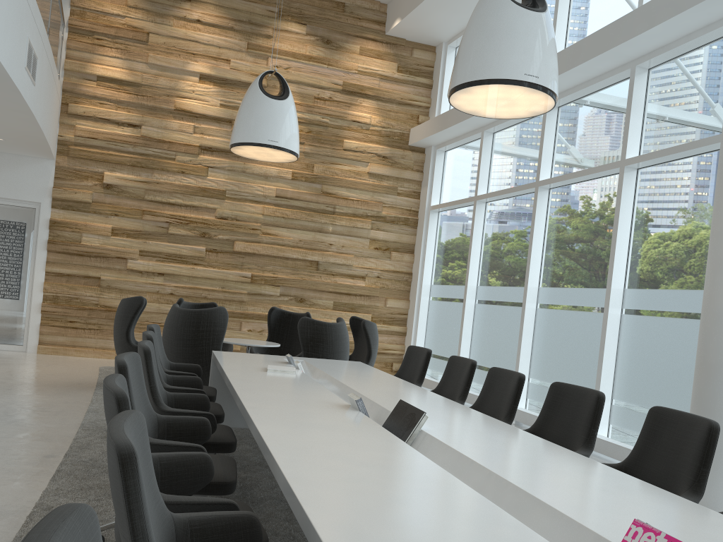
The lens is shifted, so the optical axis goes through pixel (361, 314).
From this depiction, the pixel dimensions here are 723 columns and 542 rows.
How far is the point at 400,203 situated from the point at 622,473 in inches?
360

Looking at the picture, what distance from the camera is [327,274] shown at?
11.1m

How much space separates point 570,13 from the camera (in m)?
8.27

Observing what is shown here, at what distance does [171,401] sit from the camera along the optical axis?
161 inches

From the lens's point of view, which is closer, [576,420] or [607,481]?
[607,481]

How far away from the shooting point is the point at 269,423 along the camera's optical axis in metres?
2.93

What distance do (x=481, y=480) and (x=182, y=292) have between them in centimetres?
877

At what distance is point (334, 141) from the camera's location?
1105 cm

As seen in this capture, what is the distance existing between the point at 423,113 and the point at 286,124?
455cm

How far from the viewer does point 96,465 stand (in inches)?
174

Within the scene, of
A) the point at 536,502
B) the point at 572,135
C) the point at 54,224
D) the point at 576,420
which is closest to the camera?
the point at 536,502

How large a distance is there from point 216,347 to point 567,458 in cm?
439

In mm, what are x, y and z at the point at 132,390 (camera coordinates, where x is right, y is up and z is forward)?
(-1065, -355, 2910)

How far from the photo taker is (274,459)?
2328 millimetres

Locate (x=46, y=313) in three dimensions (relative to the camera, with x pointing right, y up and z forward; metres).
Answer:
(-5.03, 0.01, 9.99)

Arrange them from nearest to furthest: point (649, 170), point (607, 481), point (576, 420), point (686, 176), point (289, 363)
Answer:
1. point (607, 481)
2. point (576, 420)
3. point (289, 363)
4. point (686, 176)
5. point (649, 170)

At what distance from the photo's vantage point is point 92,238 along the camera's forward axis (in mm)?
10110

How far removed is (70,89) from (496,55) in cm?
785

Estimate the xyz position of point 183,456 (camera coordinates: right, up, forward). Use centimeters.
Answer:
(-76, -61, 268)

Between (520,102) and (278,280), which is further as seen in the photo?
(278,280)

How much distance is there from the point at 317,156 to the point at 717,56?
6.54 meters

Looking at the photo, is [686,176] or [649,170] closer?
[686,176]

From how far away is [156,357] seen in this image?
441 cm
